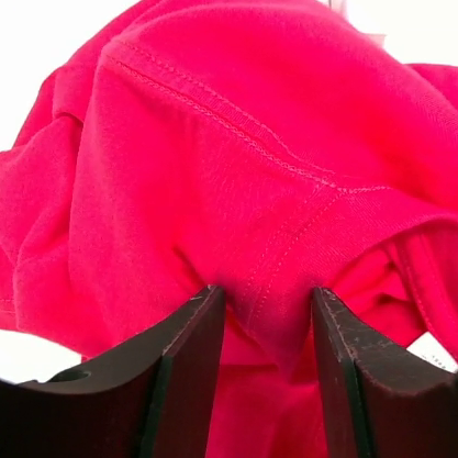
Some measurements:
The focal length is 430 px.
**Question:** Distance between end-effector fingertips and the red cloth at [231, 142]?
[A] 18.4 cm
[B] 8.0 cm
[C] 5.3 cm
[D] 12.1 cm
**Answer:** C

